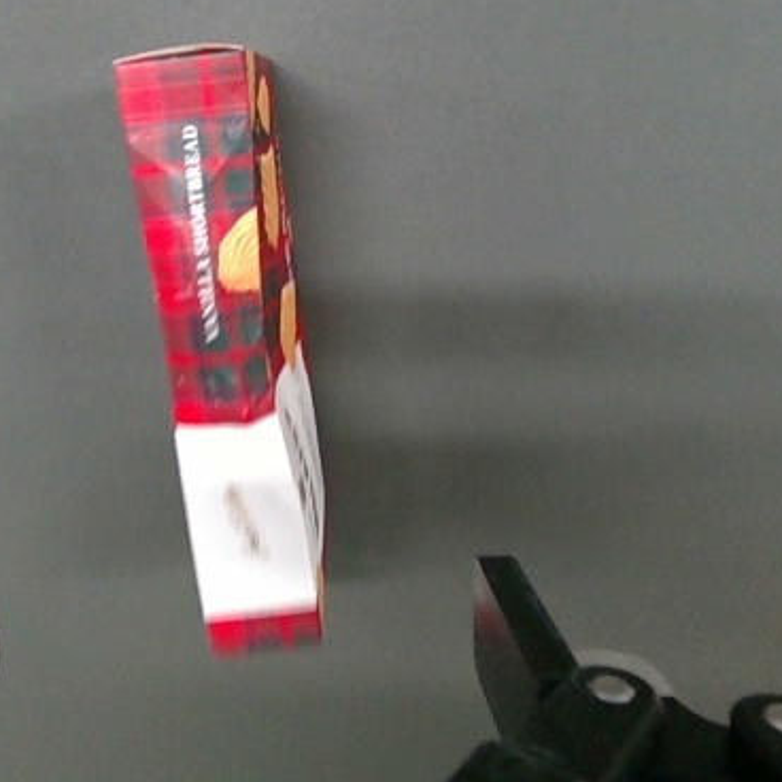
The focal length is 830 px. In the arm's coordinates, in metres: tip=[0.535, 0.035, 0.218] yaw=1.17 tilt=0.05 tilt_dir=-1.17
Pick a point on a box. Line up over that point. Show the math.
Box: pixel (200, 120)
Where the gripper would land: (263, 379)
Error right in the picture ~ -0.018 m
Error up in the picture ~ 0.088 m
Picture right, in the arm's axes = (cos(yaw), sin(yaw)) = (cos(1.17), sin(1.17)) = (0.390, 0.921)
Picture up, in the arm's axes = (-sin(yaw), cos(yaw)) = (-0.921, 0.390)
Move = error right * picture right + error up * picture up = -0.018 * (0.390, 0.921) + 0.088 * (-0.921, 0.390) = (-0.088, 0.018) m
Goal = tip + move = (0.535, 0.035) + (-0.088, 0.018) = (0.447, 0.053) m
Distance to move = sqrt((-0.088)**2 + 0.018**2) = 0.090 m
Lined up before the move (within 0.02 m)? 0.090 >= 0.02, so no
